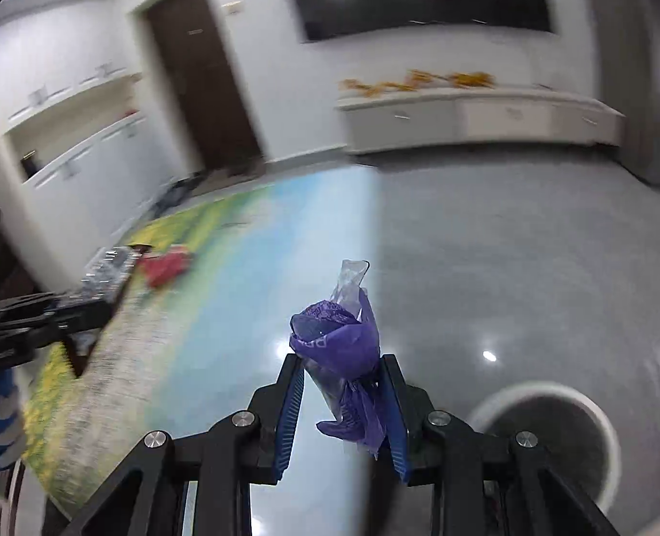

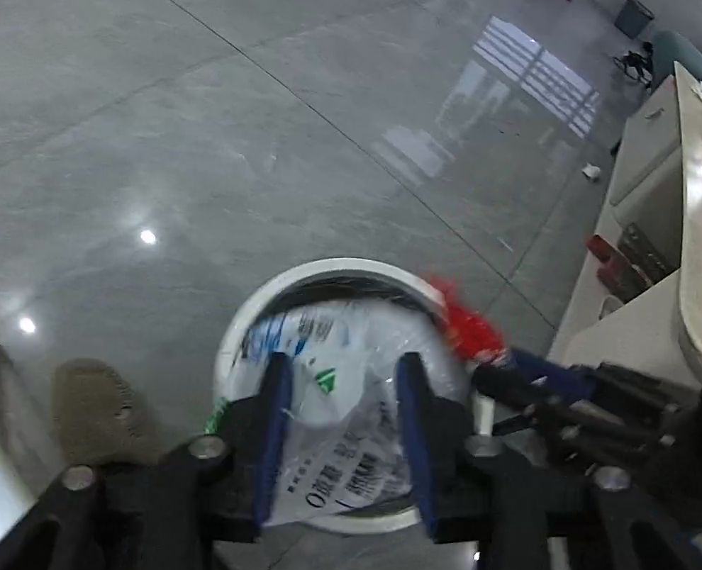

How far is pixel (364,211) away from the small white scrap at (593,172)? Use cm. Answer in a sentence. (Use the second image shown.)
The real-world distance between pixel (364,211) and the small white scrap at (593,172) is approximately 84.5 cm.
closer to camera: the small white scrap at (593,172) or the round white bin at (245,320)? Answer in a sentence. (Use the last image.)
Between the small white scrap at (593,172) and the round white bin at (245,320), the one closer to the camera is the round white bin.
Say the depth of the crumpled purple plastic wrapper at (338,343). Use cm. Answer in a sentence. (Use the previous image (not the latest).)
From the lens, the crumpled purple plastic wrapper at (338,343) is about 9.4 cm away.
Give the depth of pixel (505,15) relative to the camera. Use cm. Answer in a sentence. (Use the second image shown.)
The range from the camera to pixel (505,15) is 160.5 cm.
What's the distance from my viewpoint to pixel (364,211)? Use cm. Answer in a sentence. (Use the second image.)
Pixel (364,211) appears at a camera distance of 80.9 cm.
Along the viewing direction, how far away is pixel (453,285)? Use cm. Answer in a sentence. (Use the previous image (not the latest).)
Pixel (453,285) is at a depth of 84.9 cm.
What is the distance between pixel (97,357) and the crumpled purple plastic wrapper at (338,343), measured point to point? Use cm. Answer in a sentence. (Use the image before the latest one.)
From pixel (97,357) to the crumpled purple plastic wrapper at (338,343) it is 39.9 cm.
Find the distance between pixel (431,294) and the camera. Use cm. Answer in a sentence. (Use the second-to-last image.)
The camera depth at pixel (431,294) is 84.4 cm.
